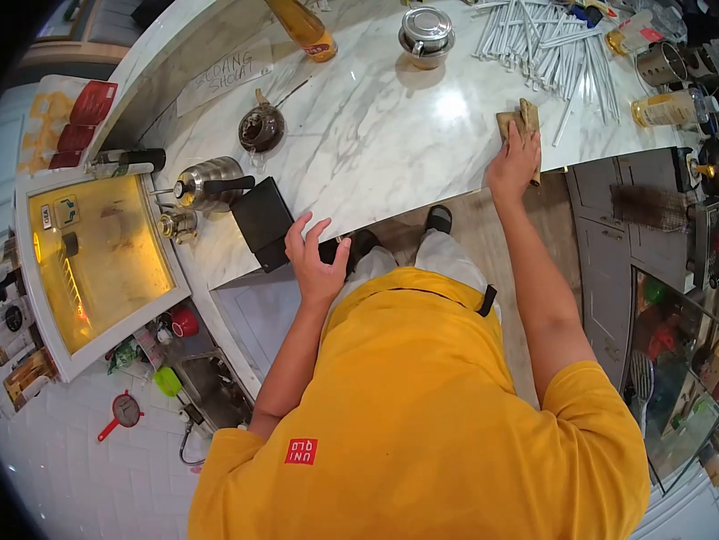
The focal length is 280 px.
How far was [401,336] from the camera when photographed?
0.314 m

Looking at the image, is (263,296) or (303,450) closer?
(303,450)

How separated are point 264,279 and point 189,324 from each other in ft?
1.053

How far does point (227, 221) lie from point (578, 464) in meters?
0.745

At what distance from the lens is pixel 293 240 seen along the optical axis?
44.5 cm

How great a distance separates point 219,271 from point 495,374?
2.209ft

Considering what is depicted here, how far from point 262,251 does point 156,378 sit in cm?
83.4

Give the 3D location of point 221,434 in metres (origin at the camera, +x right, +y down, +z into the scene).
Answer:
(-0.185, 0.209, 0.280)

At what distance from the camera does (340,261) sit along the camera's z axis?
0.450m

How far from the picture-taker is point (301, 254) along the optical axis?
44.1cm

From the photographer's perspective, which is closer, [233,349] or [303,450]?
[303,450]

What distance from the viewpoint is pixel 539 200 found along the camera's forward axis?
3.803ft

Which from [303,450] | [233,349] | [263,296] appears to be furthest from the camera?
[263,296]

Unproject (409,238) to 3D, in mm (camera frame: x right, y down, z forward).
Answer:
(263, -166, 1445)

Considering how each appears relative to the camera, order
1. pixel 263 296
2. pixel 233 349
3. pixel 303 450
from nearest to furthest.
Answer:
pixel 303 450
pixel 233 349
pixel 263 296

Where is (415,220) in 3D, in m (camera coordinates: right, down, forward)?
(0.277, -0.249, 1.346)

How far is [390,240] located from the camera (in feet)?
4.712

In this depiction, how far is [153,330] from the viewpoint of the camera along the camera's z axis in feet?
2.621

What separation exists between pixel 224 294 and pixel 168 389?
599mm

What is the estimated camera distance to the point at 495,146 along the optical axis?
45.3cm

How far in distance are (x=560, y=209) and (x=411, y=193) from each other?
115.1 centimetres

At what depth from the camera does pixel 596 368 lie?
0.685 ft
